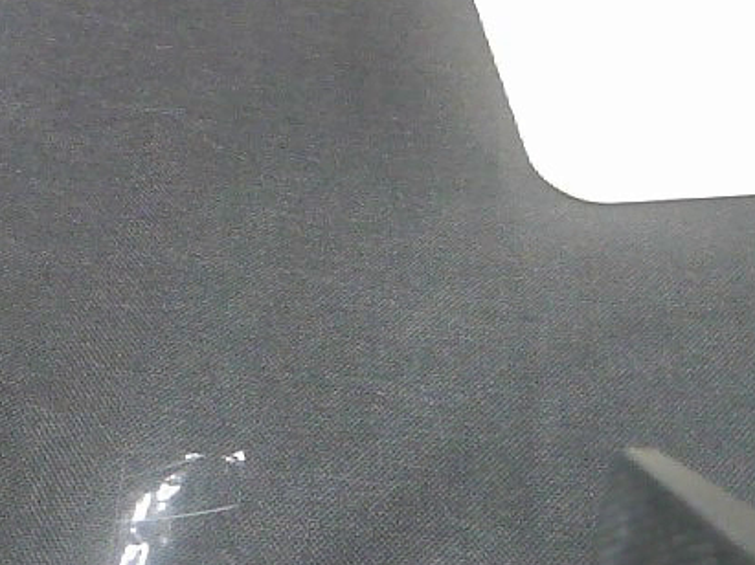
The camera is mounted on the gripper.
Query: Tell me the sideways distance I'd have to cover to line up with the black table covering at pixel (149, 182).
Result: left by 5.1cm
Query: What distance is the black table covering at pixel (149, 182) from the camera at?
Result: 42.1cm
